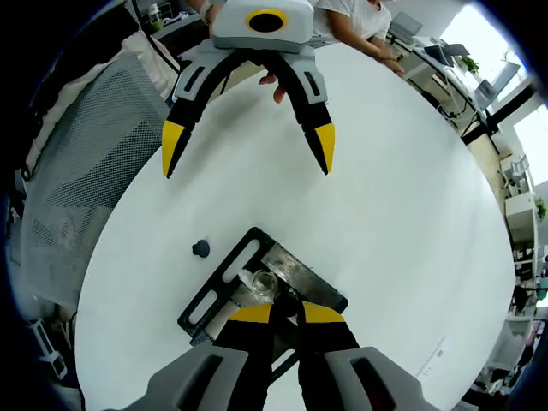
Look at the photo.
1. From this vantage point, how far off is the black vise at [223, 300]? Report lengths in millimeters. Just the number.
164
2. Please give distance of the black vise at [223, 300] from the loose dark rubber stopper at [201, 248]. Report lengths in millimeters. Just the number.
58
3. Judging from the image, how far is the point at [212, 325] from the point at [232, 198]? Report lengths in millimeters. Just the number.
140
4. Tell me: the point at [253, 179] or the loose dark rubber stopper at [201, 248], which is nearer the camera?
loose dark rubber stopper at [201, 248]
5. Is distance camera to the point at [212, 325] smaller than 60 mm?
no
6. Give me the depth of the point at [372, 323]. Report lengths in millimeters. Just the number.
180
